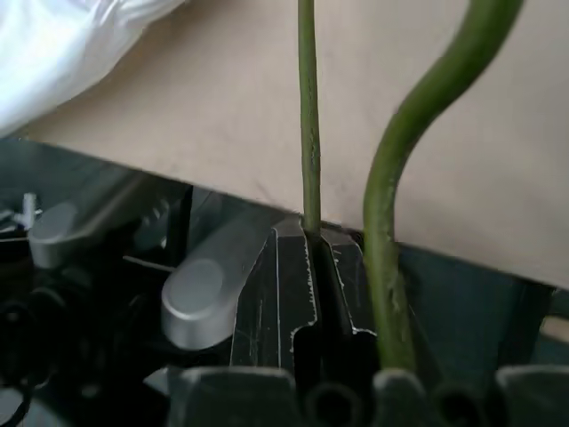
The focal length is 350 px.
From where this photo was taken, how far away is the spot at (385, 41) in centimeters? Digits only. 12.8
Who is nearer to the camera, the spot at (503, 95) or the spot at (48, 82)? spot at (503, 95)
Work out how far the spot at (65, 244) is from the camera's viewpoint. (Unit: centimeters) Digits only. 38.1
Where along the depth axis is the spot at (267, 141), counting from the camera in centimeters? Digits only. 15.5
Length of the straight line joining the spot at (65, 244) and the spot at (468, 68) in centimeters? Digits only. 42.4
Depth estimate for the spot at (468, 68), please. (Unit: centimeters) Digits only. 5.4
